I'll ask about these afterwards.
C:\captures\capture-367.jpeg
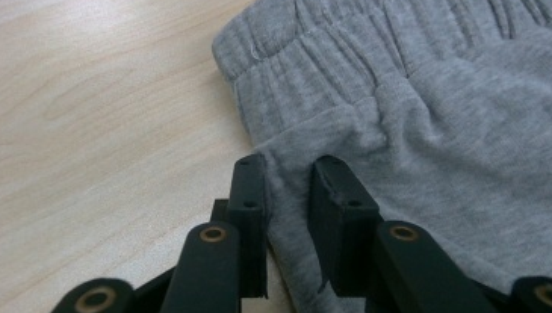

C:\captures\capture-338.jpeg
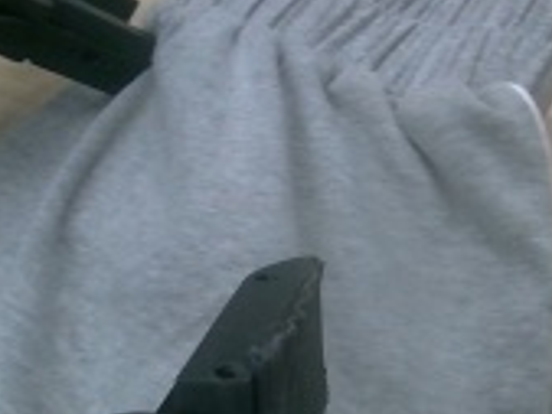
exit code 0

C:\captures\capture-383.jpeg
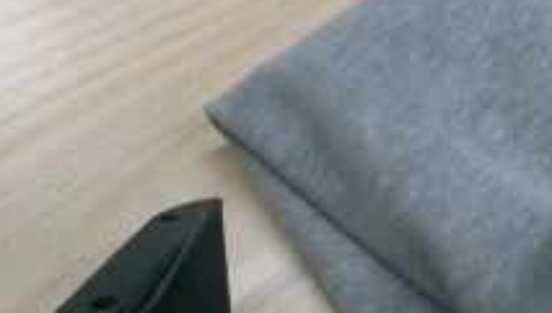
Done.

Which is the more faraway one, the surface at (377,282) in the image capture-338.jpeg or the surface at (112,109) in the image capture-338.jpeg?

surface at (112,109) in the image capture-338.jpeg

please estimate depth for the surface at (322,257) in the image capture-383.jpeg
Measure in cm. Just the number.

12.5

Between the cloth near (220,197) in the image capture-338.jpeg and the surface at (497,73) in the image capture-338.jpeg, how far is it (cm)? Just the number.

7.3

